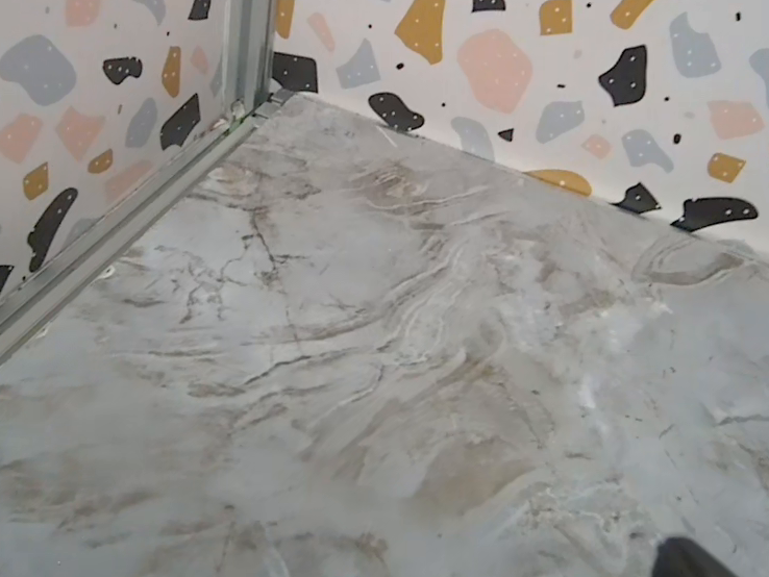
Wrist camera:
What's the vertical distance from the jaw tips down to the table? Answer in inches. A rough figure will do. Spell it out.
Seven inches.
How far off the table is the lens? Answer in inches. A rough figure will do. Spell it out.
Eleven inches.
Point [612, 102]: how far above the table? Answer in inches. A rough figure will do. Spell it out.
Two inches.
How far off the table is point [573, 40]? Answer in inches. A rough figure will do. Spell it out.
Four inches.
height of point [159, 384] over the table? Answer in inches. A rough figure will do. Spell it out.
Zero inches.
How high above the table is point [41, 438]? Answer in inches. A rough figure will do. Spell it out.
Zero inches.
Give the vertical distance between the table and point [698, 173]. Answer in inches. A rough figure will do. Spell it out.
One inch.
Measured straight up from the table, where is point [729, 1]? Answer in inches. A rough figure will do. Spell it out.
Six inches.
